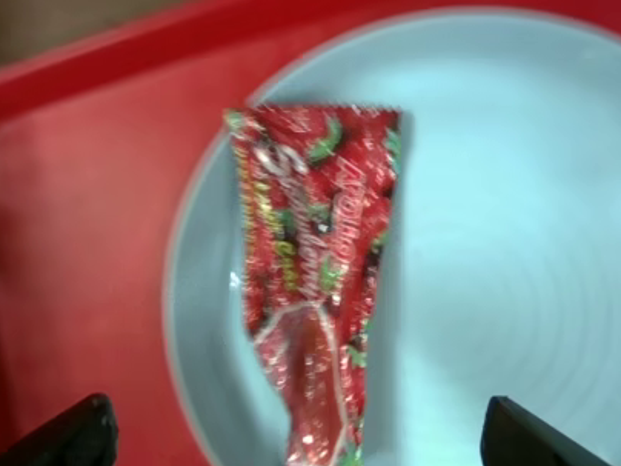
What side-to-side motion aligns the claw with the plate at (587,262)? Around 0.091 metres to the right.
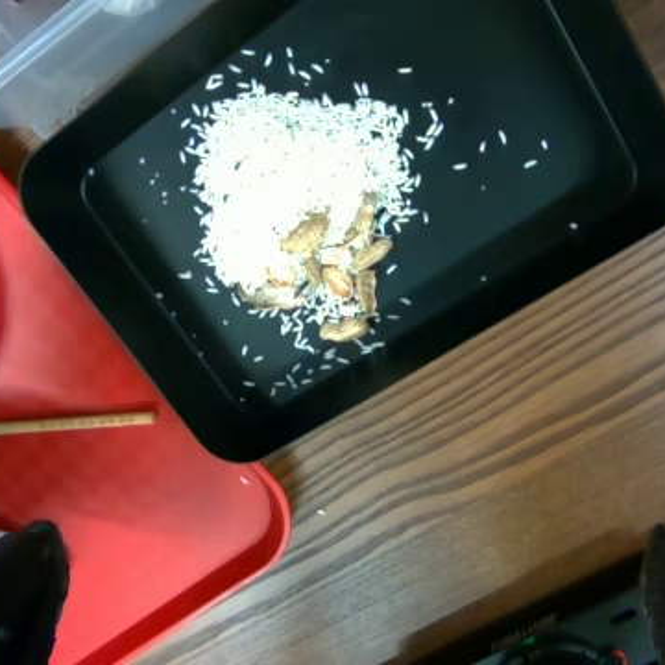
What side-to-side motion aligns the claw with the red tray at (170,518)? Around 0.116 metres to the left.
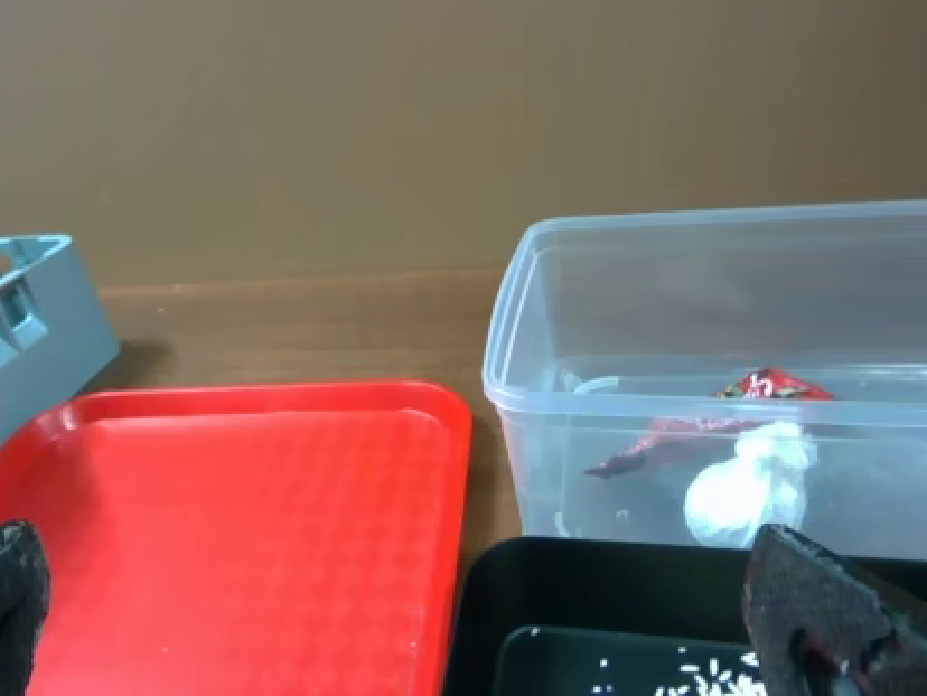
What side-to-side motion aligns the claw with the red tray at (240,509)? Around 0.086 metres to the left.
